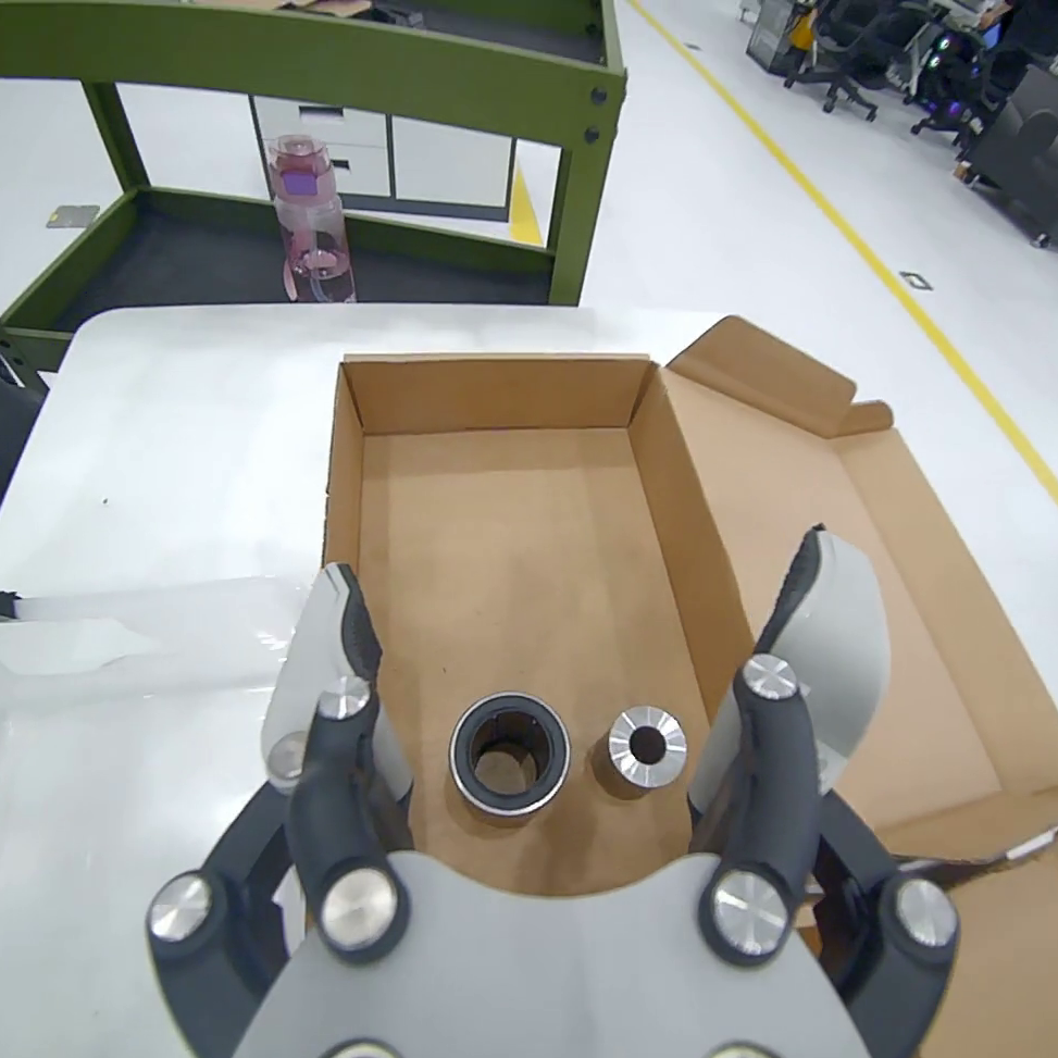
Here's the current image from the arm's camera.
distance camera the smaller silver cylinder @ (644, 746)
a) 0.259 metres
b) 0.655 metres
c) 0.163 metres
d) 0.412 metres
a

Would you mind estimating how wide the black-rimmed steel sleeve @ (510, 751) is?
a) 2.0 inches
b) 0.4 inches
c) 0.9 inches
a

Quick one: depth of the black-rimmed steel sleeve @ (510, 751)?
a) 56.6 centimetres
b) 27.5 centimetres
b

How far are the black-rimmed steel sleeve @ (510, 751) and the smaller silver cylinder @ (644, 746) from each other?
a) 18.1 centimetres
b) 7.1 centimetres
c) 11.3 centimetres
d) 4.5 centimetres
b

